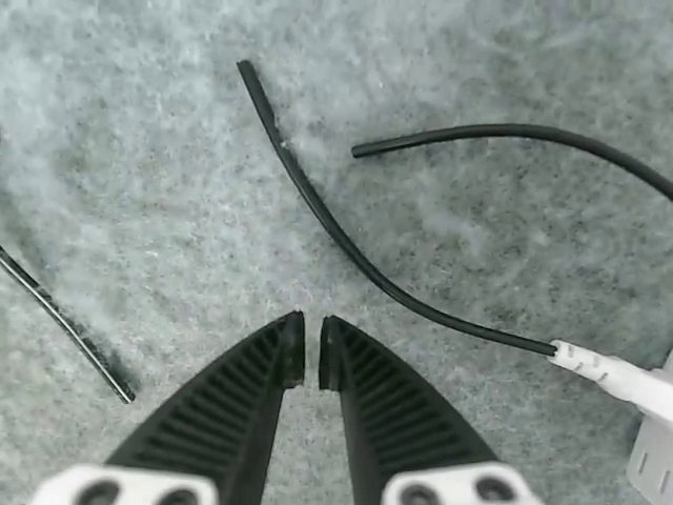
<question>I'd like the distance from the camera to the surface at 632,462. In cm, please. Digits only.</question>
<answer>15.2</answer>
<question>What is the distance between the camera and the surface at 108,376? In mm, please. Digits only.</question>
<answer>154</answer>
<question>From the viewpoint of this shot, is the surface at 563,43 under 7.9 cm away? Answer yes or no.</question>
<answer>No</answer>
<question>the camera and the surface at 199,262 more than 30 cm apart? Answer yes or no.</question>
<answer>No</answer>
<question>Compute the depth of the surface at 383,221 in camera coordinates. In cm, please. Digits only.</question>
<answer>14.4</answer>
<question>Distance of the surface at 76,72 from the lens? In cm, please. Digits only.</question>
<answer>13.4</answer>
